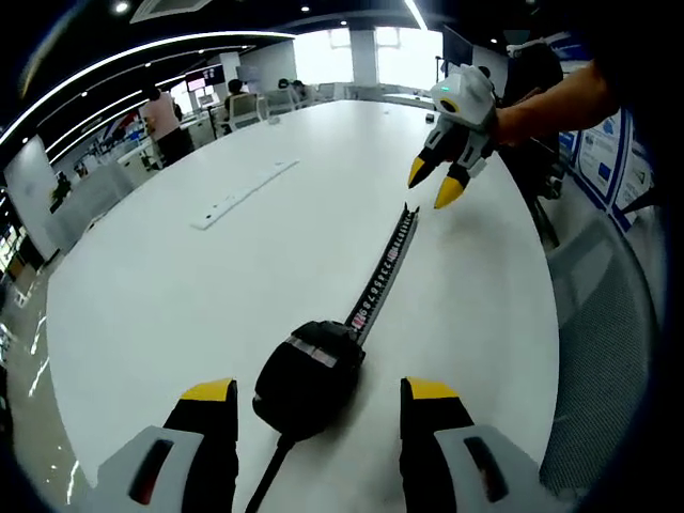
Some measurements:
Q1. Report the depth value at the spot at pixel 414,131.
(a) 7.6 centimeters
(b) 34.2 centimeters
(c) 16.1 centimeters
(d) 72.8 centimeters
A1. d

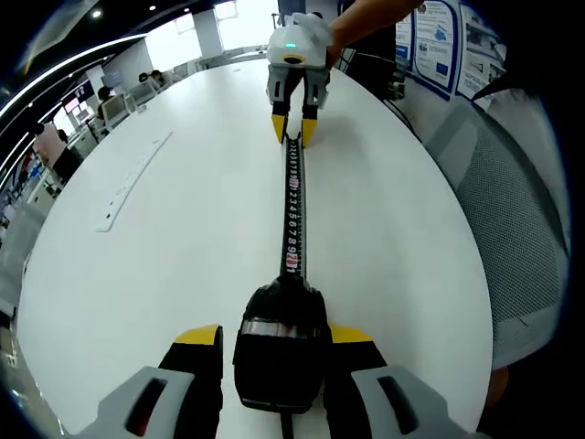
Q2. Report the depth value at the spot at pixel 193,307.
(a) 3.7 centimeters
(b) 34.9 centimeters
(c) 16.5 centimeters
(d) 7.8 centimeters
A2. c

